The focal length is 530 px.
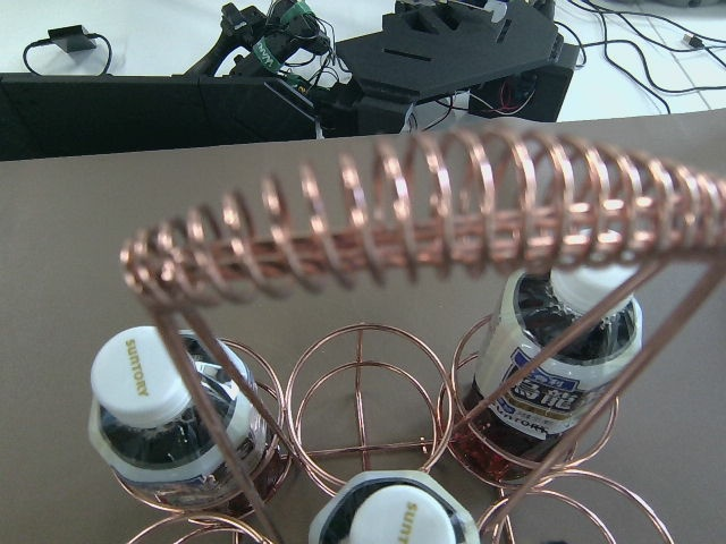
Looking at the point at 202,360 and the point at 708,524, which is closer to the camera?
the point at 202,360

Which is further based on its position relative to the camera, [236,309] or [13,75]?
[13,75]

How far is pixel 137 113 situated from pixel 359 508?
46.7 cm

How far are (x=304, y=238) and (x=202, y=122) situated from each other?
492 mm

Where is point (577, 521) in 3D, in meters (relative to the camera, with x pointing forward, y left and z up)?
(0.346, -0.141, -0.162)

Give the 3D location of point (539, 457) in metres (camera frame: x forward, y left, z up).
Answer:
(0.296, -0.099, -0.102)

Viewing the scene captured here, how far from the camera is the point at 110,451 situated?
19.1 cm

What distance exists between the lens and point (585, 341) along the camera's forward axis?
0.688 feet

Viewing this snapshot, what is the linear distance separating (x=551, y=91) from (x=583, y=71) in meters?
0.191

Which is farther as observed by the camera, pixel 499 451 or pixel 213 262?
pixel 499 451

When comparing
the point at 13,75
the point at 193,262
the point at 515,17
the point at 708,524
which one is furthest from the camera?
the point at 515,17

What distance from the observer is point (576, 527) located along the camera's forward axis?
344 mm

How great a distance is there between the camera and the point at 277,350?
402mm

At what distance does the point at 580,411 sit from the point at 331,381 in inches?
7.54

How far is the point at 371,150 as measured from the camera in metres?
0.504

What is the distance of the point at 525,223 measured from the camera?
0.081 m

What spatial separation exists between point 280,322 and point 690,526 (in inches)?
12.46

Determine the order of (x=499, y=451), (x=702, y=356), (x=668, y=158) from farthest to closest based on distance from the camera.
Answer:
1. (x=668, y=158)
2. (x=702, y=356)
3. (x=499, y=451)

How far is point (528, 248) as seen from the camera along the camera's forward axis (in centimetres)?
8.2

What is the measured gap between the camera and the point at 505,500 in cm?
34.5

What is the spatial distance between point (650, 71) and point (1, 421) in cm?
86.8

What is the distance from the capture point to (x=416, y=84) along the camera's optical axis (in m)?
0.524

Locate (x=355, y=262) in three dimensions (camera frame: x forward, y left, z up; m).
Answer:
(0.080, 0.001, 0.002)
